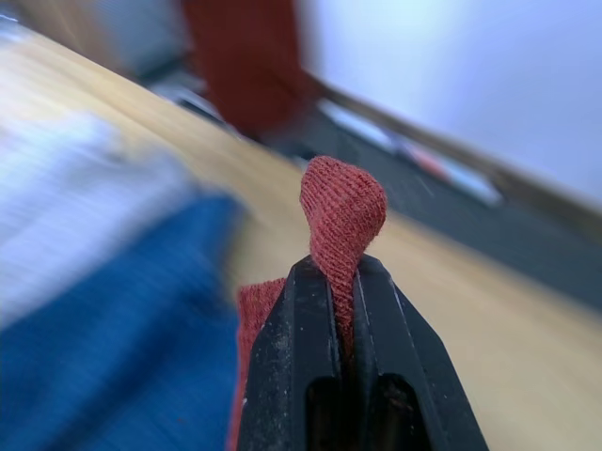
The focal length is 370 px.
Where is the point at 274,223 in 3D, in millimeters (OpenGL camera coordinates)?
(-16, -2, -229)

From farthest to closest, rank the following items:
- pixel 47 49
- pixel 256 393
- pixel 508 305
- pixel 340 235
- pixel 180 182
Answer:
pixel 47 49 > pixel 180 182 > pixel 508 305 > pixel 340 235 > pixel 256 393

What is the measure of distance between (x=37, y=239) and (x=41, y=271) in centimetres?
3.1

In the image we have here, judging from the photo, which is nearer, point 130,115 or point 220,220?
point 220,220

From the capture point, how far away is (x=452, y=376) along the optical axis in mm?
60

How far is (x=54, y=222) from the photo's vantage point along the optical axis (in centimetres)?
24.3

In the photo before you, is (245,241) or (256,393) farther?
(245,241)

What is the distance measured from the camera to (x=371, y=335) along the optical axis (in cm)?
6.3

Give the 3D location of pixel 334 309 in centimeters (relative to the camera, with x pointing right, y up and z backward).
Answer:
(0.7, -1.8, -7.2)

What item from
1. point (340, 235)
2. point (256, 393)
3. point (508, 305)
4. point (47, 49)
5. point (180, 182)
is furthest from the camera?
point (47, 49)

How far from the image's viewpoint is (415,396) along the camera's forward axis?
5.6 centimetres

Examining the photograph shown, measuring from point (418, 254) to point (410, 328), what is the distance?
145 millimetres

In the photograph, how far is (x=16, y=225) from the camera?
9.69 inches

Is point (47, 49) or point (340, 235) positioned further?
point (47, 49)

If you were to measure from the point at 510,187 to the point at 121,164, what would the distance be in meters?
0.985

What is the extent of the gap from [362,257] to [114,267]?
6.77 inches

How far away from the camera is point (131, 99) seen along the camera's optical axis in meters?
0.350

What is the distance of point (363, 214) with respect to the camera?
8.2 centimetres

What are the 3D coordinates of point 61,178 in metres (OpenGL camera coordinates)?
(-0.176, 0.031, -0.269)

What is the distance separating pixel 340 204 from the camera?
0.083 metres

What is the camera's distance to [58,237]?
0.766 feet
